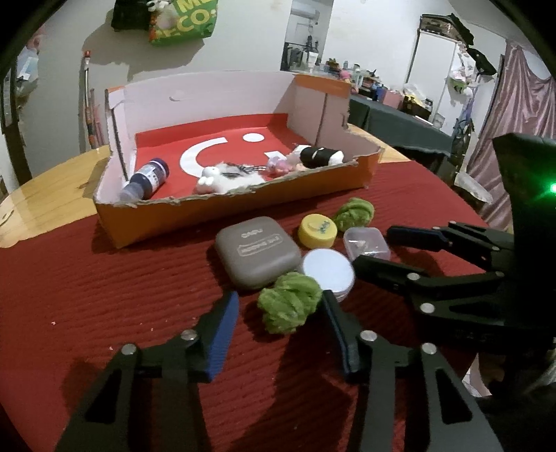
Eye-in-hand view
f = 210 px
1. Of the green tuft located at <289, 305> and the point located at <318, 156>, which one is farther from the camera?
The point located at <318, 156>.
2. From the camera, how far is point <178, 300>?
4.6 inches.
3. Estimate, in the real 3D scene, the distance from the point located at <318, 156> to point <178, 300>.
7.7 inches.
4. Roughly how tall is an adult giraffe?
About 4.5 to 5.5 metres
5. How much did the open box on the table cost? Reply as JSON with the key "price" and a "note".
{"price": null, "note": "The photo can't show what the box cost."}
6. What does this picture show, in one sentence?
A black gripper reaches toward a cluster of small objects on a dark reddish tabletop, with an open box holding a few more items behind them.
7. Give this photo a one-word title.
Clutter
